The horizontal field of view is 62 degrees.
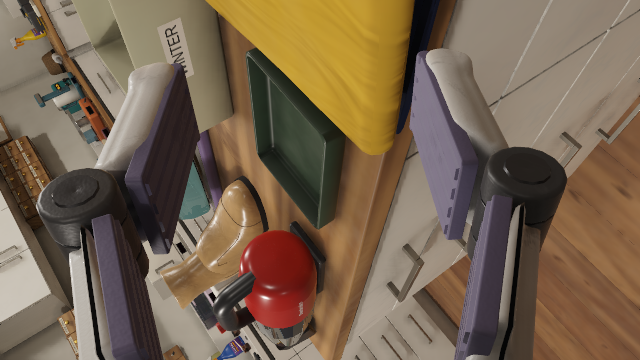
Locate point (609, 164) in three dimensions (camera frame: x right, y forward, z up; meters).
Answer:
(0.725, 1.322, 0.039)

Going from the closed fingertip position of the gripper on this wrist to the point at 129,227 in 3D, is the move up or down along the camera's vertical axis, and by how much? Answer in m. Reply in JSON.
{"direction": "down", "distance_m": 0.025}

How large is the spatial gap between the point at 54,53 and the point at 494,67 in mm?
3698

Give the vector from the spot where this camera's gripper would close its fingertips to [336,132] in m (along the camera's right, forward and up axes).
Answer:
(0.017, 0.285, 0.023)

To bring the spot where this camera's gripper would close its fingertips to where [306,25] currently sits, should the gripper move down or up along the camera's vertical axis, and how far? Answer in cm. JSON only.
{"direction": "up", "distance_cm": 6.9}

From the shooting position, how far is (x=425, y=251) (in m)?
0.86

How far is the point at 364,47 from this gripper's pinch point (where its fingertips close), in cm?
12.7

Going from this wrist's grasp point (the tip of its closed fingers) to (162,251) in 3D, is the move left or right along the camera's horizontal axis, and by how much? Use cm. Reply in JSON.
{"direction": "left", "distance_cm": 3.1}

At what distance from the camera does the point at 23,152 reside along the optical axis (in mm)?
3419

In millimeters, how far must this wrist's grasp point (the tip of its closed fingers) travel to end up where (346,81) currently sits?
153

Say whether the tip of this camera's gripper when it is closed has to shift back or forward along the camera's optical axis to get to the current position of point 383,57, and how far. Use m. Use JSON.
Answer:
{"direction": "forward", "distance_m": 0.113}

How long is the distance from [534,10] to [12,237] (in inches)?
124.45

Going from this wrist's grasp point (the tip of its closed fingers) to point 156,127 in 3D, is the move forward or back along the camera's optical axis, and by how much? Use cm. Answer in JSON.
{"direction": "back", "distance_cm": 2.0}

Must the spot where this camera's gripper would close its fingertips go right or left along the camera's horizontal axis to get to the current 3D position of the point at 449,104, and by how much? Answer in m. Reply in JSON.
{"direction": "right", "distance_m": 0.033}

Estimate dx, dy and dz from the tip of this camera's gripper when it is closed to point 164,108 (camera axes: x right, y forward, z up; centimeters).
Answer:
(-3.1, -1.5, 0.1)

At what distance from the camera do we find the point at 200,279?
3.001 ft

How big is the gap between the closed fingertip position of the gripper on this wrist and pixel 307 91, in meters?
0.20

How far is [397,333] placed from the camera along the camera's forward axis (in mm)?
2504

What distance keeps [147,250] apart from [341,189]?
2.42m

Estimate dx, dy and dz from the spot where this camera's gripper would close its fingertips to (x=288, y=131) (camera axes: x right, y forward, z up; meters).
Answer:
(-0.028, 0.402, 0.034)
